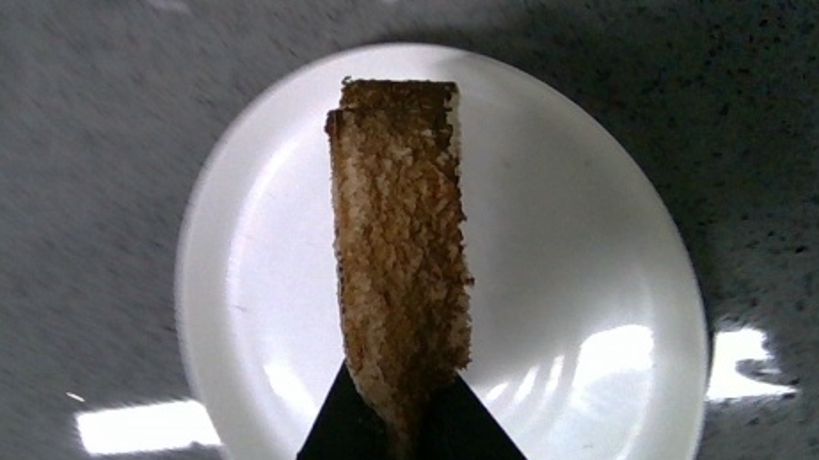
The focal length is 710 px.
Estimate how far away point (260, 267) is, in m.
0.279
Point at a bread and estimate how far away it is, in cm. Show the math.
Location: (393, 142)
Endpoints: (345, 347), (468, 338)
Span in pixels = √((468 − 345)² + (347 − 338)²) = 123 px
Real span ≈ 1.5 cm
Depth = focal length × real span ÷ span in pixels = 710 × 1.5 ÷ 123 = 8.7 cm
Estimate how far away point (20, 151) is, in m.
0.370
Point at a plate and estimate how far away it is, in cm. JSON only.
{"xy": [587, 368], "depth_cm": 20.8}
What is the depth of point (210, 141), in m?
0.298
